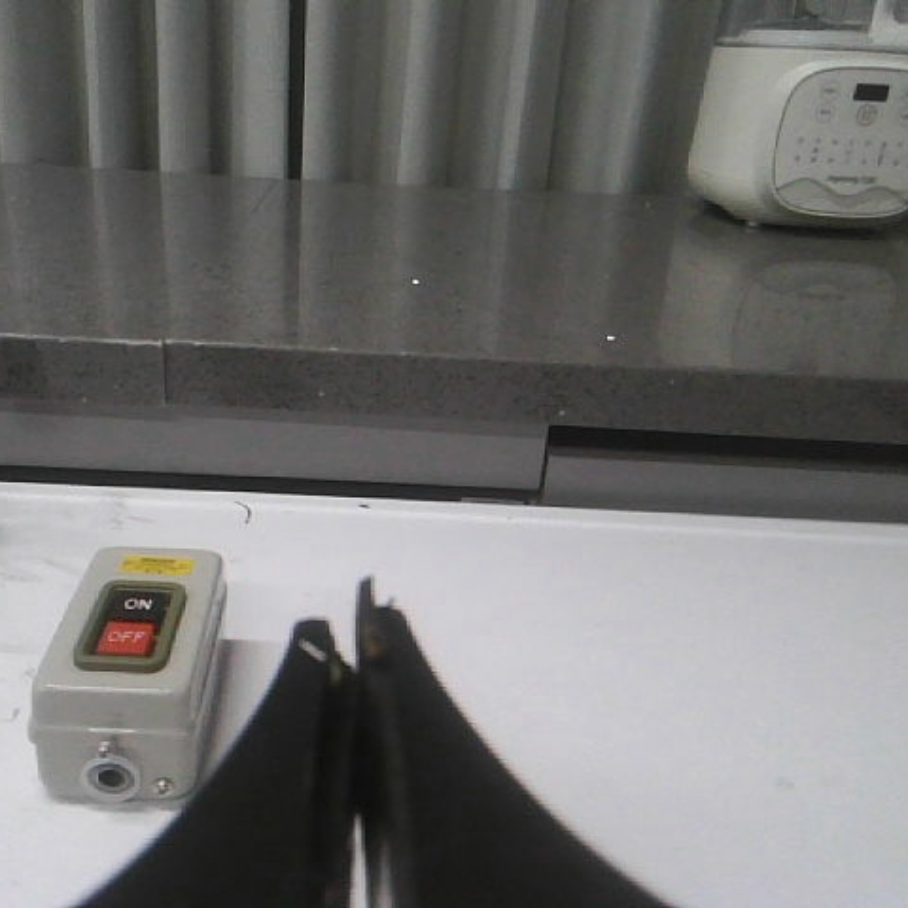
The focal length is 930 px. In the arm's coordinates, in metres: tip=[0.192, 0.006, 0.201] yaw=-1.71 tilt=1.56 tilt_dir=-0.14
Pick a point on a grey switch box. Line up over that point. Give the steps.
Grey switch box: at (127, 672)
Going straight down, the gripper lands: below the picture
Error right in the picture ≈ -0.077 m
Error up in the picture ≈ 0.175 m
Picture right, in the arm's axes = (cos(yaw), sin(yaw)) = (cos(-1.71), sin(-1.71)) = (-0.139, -0.990)
Picture up, in the arm's axes = (-sin(yaw), cos(yaw)) = (0.990, -0.139)
Move = error right × picture right + error up × picture up = -0.077 × (-0.139, -0.990) + 0.175 × (0.990, -0.139) = (0.184, 0.052) m
Target = tip + move = (0.192, 0.006) + (0.184, 0.052) = (0.376, 0.058) m
Distance to move = √(0.184² + 0.052²) = 0.191 m
Lined up already (within 0.02 m)? 0.191 ≥ 0.02, so no
